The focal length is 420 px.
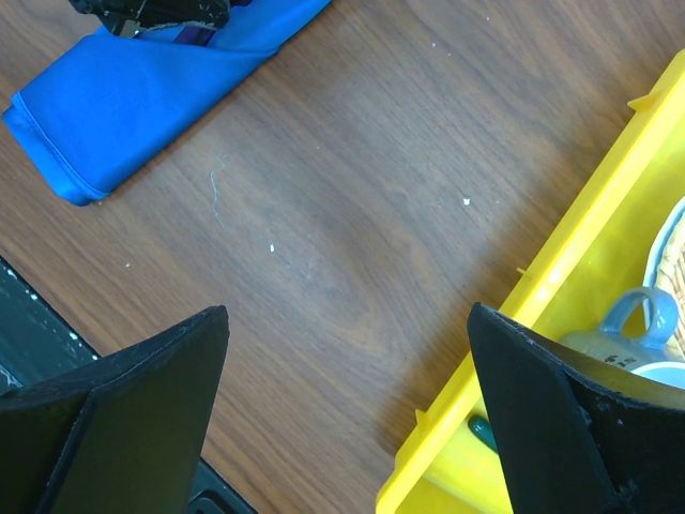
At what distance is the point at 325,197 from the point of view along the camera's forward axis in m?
0.30

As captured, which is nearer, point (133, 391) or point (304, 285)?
point (133, 391)

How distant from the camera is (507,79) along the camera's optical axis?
0.28 meters

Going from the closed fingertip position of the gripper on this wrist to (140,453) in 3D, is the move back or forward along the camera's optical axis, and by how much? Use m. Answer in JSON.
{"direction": "back", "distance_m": 0.061}

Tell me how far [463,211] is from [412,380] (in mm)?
129

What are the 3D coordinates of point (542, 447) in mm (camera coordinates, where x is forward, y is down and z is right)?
(93, 41, 43)

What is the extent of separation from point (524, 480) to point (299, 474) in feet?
0.89

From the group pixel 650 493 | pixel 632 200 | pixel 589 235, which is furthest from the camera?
pixel 632 200

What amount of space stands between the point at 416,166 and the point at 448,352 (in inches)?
5.35

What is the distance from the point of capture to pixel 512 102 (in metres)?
0.28

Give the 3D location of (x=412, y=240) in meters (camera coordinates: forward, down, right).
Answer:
(0.297, -0.016, 0.043)

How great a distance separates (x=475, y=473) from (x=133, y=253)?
0.31m

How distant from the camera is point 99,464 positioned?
2.90 inches

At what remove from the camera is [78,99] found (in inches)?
10.85

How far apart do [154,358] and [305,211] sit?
21.1cm

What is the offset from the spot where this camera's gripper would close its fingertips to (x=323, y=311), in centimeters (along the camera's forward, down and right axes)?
(16.0, 1.7, -1.9)

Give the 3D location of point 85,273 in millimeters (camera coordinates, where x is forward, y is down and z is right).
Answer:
(317, 8, -202)

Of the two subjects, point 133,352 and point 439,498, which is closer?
point 133,352

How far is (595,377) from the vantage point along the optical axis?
82 millimetres

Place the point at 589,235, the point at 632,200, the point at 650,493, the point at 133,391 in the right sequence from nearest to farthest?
the point at 650,493 → the point at 133,391 → the point at 589,235 → the point at 632,200

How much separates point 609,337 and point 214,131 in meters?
0.29

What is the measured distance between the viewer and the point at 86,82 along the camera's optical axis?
0.899ft

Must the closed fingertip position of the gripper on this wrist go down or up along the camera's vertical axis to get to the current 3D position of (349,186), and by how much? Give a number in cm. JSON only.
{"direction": "up", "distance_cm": 7.1}

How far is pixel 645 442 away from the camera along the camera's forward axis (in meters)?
0.06

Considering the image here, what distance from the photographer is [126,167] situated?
0.941ft

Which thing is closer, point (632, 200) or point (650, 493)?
point (650, 493)

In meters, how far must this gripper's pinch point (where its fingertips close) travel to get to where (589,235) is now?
0.15
